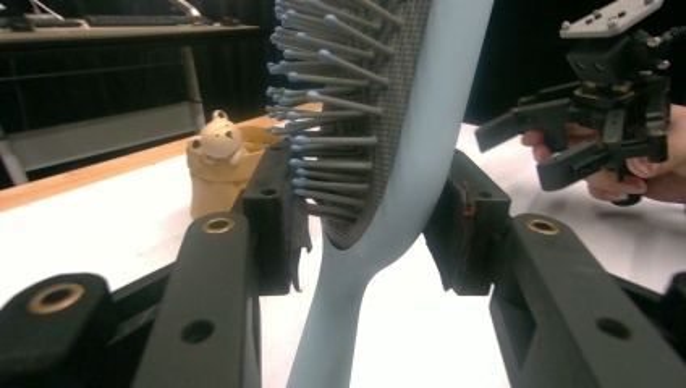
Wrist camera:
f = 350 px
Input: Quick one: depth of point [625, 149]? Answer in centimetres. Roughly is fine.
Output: 33 centimetres
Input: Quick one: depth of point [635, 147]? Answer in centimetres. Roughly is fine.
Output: 33 centimetres
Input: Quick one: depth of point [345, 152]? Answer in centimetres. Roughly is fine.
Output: 9 centimetres
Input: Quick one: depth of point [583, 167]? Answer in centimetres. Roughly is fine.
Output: 34 centimetres
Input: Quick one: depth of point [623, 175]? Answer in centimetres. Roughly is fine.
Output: 37 centimetres
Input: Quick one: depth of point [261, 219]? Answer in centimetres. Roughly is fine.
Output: 8 centimetres
